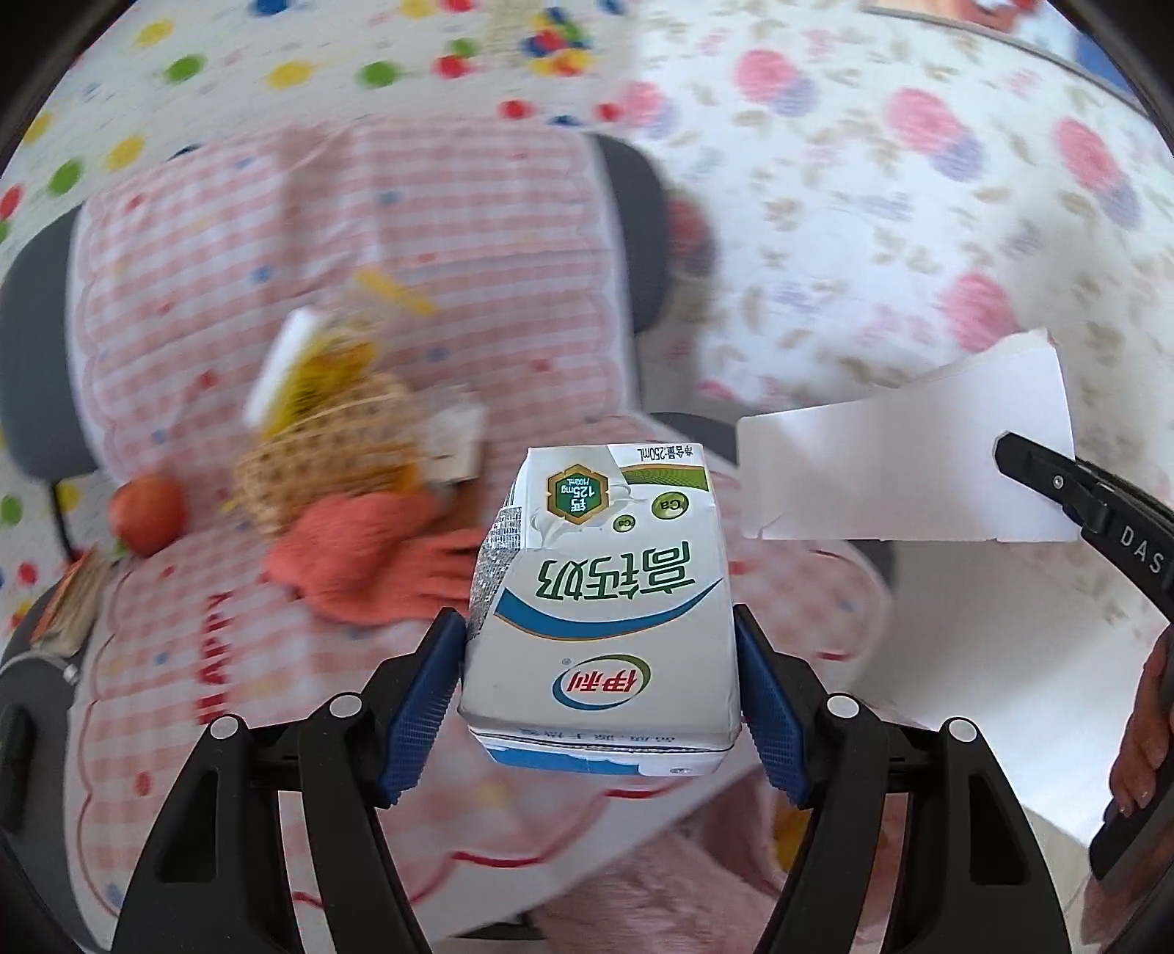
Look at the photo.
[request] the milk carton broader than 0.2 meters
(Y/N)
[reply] N.
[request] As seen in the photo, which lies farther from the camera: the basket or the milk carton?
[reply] The basket.
